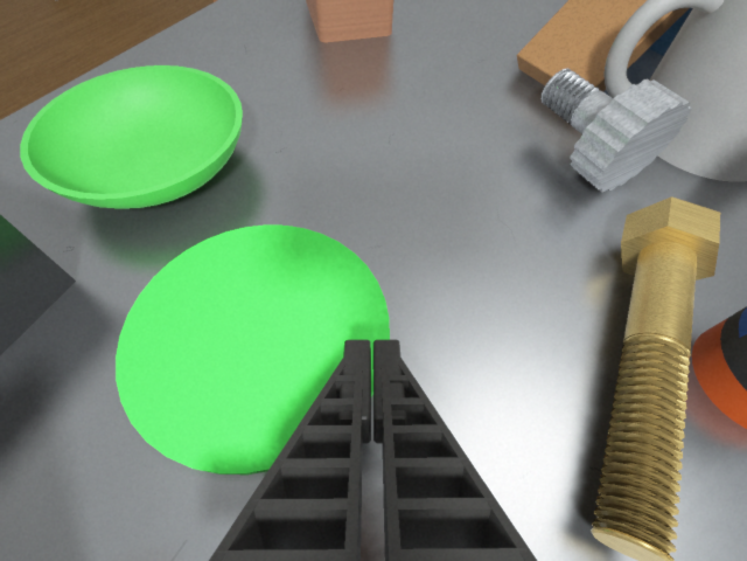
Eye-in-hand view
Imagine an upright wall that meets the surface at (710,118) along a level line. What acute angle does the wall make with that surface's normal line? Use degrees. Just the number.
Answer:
89
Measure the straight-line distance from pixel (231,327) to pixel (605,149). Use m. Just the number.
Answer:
0.177
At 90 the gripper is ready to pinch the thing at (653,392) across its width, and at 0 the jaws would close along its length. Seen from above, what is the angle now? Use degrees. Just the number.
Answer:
63
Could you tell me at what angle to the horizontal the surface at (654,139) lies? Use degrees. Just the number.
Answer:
90
